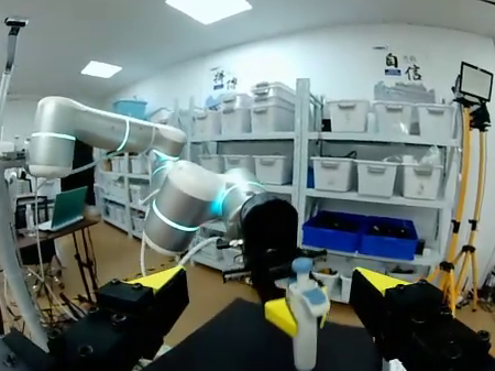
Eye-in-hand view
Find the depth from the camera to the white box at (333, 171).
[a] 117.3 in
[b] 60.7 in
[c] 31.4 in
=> b
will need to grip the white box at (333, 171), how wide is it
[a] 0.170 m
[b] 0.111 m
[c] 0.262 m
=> c
